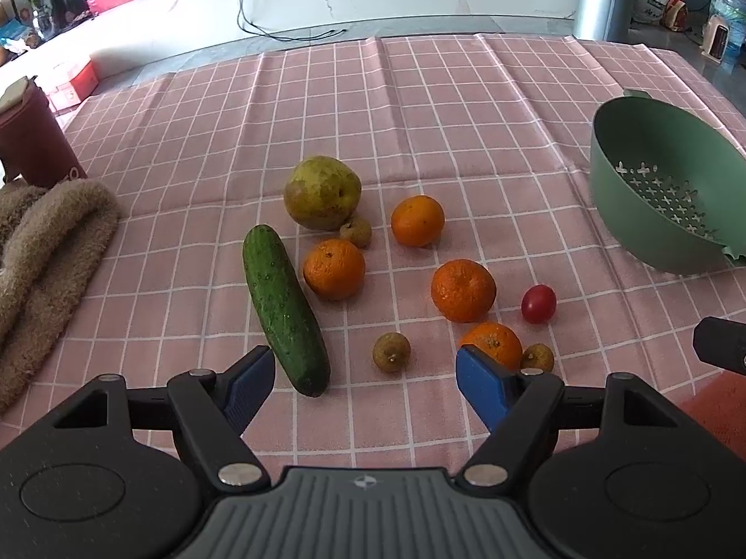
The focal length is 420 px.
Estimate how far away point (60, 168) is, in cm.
39.3
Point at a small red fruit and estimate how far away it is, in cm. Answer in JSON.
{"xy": [537, 305], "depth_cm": 28.5}
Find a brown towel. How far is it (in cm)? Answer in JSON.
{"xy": [40, 242], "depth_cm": 30.4}
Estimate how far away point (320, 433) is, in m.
0.262
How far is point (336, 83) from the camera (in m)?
0.520
